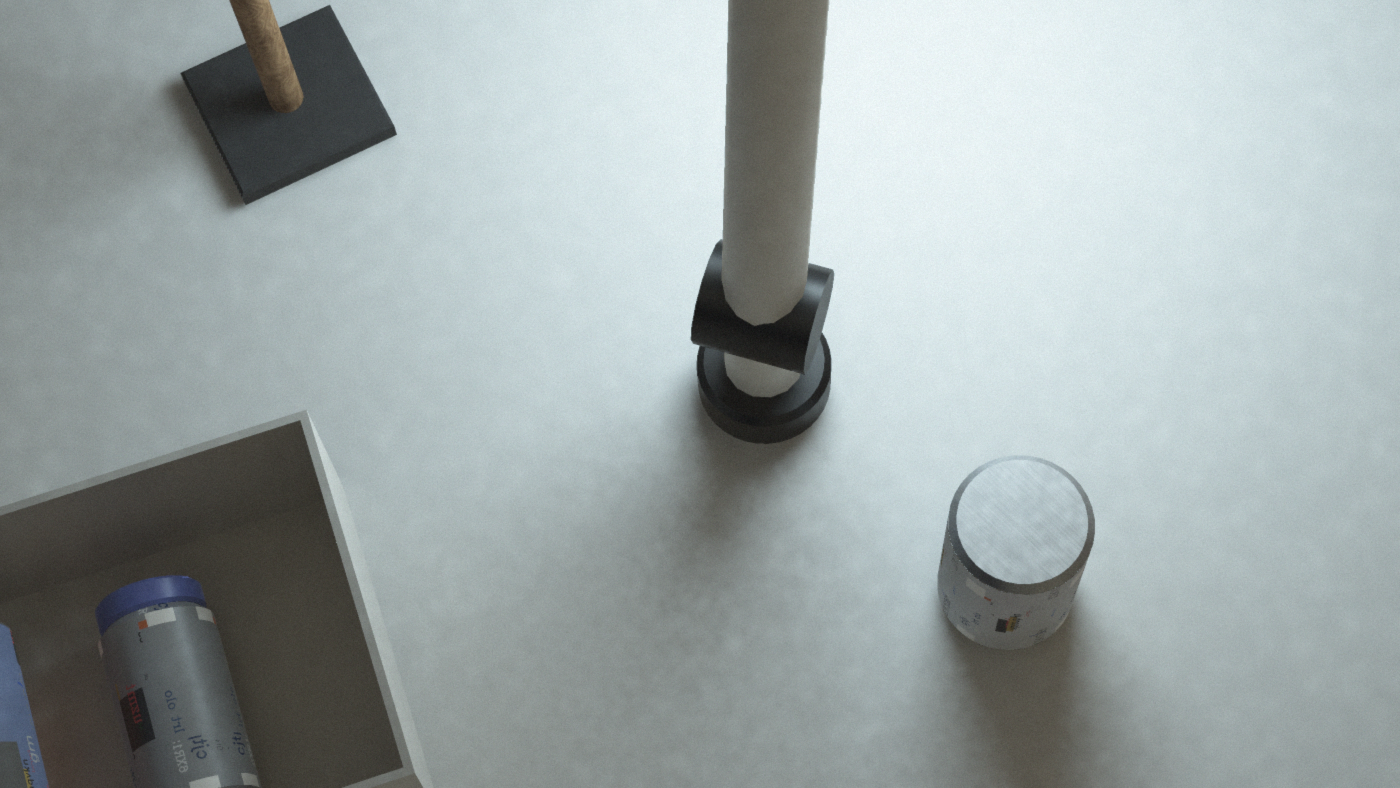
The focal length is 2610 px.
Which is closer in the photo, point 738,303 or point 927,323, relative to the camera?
point 738,303

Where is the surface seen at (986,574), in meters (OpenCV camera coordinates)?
(0.143, 0.090, 1.302)

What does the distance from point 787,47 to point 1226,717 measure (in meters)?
0.480

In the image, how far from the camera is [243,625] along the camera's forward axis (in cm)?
141.6

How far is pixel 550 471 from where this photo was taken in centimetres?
144.6

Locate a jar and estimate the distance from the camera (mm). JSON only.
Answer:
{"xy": [173, 687], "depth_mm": 1340}

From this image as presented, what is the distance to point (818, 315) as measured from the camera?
52.86 inches

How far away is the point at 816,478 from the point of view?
144.0 centimetres

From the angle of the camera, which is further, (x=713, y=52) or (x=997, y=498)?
(x=713, y=52)

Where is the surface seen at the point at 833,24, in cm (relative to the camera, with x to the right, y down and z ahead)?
(7.9, -21.9, 154.4)

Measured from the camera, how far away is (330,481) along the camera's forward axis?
52.81 inches

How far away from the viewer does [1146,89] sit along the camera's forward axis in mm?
1522

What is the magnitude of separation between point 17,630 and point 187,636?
122 millimetres

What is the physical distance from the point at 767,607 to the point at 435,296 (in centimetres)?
26.4

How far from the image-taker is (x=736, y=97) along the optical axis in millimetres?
1169

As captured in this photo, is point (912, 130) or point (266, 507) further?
point (912, 130)

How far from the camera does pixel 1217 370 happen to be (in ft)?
4.777

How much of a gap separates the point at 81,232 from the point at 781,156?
0.505 m
